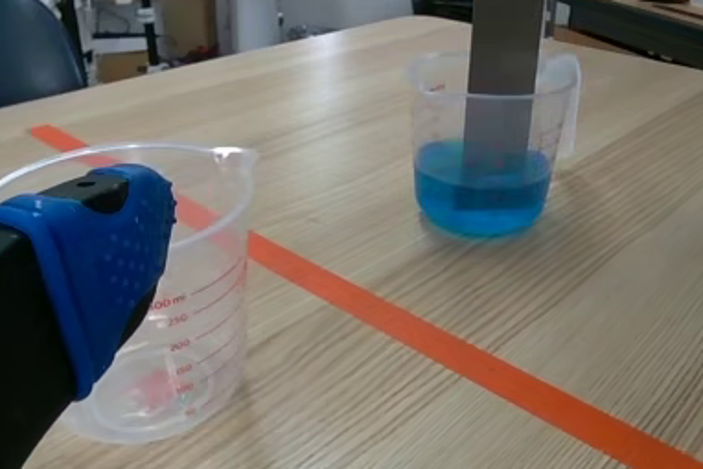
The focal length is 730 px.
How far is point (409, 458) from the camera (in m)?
0.26
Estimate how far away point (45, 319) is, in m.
0.09
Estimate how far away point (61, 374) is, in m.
0.09
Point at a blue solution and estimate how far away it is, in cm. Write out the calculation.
Location: (497, 201)
Endpoints: (415, 181), (544, 199)
Size in the image = √((544 − 415)² + (199 − 181)²) = 130 px
Actual size ≈ 7.3 cm
Depth = focal length × actual size ÷ size in the image = 730 × 7.3 ÷ 130 = 41.0 cm
